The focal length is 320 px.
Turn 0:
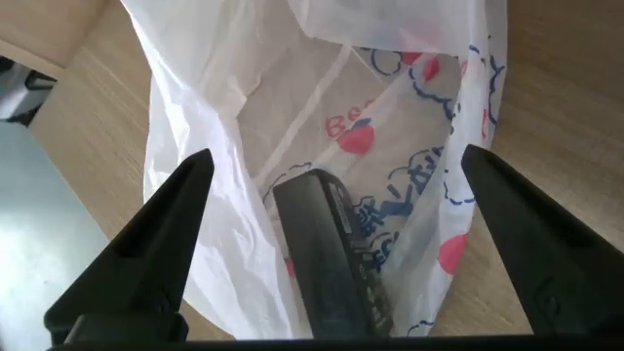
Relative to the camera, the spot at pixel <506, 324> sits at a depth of 7 inches.
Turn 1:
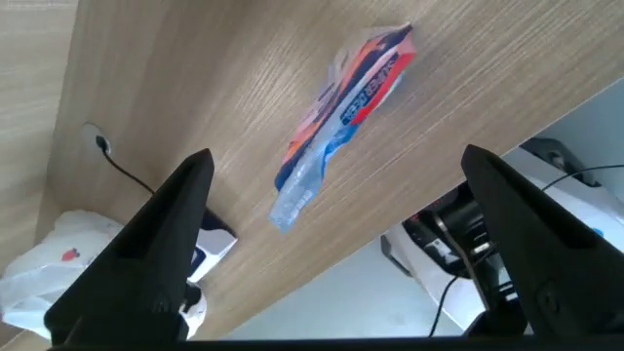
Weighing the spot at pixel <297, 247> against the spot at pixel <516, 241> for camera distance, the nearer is the spot at pixel <516, 241>.
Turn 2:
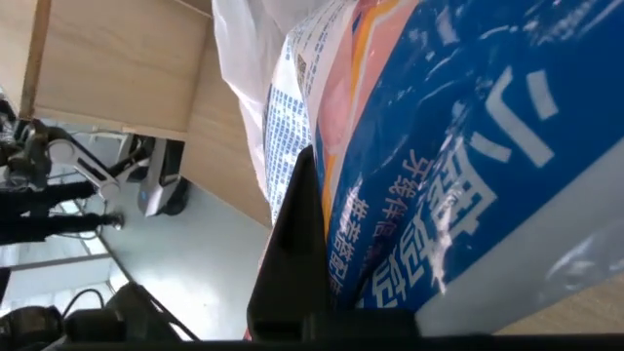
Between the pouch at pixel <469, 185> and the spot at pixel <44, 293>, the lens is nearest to the pouch at pixel <469, 185>.
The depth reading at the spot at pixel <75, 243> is 106 inches.
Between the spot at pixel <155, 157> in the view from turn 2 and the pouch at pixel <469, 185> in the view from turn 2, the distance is 80 inches.
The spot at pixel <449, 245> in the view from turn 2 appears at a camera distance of 2 inches.
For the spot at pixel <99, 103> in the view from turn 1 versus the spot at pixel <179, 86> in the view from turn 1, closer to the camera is the spot at pixel <179, 86> in the view from turn 1.
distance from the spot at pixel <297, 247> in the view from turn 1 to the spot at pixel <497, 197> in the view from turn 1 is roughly 14 inches
